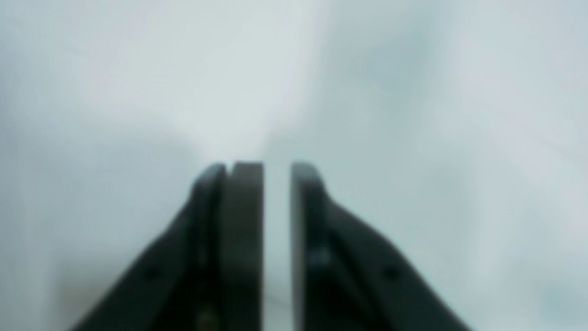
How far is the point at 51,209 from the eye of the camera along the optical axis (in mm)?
181

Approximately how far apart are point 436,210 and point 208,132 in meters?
0.088

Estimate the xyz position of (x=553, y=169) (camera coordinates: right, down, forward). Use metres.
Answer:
(0.094, 0.002, 0.186)

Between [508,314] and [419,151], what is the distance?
66 millimetres

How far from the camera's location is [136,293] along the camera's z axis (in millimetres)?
76

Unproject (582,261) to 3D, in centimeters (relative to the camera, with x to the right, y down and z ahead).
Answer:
(10.2, 3.4, 17.9)

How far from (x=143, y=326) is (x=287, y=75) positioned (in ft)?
0.450

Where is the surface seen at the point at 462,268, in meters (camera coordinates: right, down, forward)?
(0.060, 0.037, 0.178)

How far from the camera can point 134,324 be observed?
6.9cm

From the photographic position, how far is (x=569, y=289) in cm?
17.7

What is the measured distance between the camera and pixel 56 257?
0.177m

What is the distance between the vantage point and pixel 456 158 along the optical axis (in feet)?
0.612

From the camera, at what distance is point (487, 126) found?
0.189m

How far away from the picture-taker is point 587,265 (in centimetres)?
17.9

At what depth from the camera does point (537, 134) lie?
7.44 inches

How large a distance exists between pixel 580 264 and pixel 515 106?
6.1cm

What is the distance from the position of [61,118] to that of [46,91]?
12 millimetres
